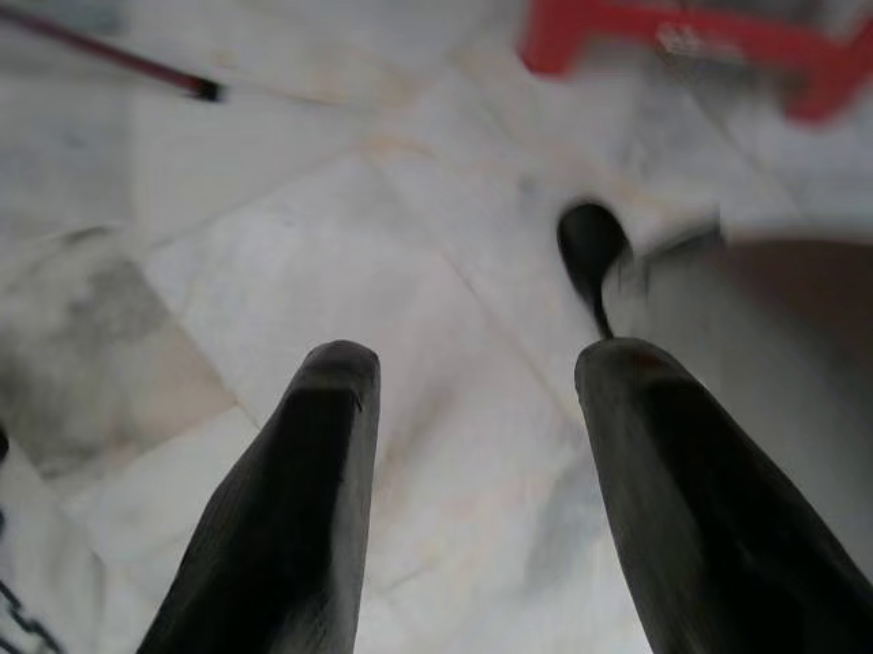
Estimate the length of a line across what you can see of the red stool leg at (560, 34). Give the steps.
Real span ≈ 5.7 cm
Opposite edges: (527, 28), (584, 40)
Span in the image = √((584 - 527)² + (40 - 28)²) = 58 px
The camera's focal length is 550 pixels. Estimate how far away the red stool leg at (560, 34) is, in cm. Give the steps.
Distance = focal length · real span / span in the image = 550 · 5.7 / 58 = 54.1 cm
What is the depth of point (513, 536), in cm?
64.2
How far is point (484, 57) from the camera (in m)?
0.608
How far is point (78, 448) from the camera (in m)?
0.718
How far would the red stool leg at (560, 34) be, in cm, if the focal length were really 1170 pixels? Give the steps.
Distance = focal length · real span / span in the image = 1170 · 5.7 / 58 = 115.0 cm
